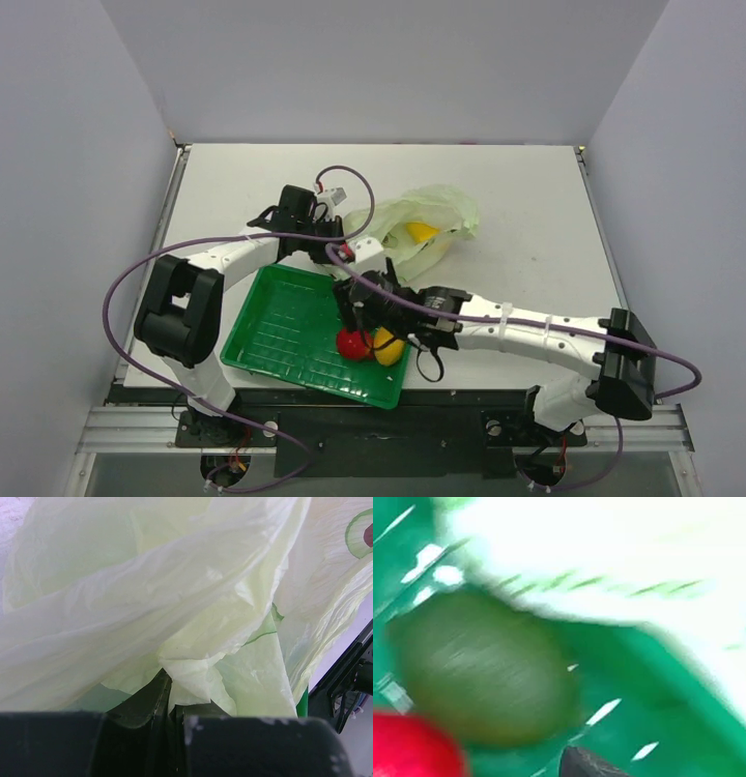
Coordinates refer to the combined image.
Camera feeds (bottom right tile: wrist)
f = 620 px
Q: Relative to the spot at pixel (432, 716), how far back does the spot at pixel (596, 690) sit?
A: approximately 5.1 centimeters
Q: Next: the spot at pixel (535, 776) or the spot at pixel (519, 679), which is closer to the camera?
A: the spot at pixel (519, 679)
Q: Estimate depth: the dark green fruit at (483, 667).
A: approximately 24.7 centimeters
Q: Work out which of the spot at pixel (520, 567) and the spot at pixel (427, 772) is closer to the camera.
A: the spot at pixel (520, 567)
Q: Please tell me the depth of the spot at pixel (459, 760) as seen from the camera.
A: approximately 26.2 centimeters
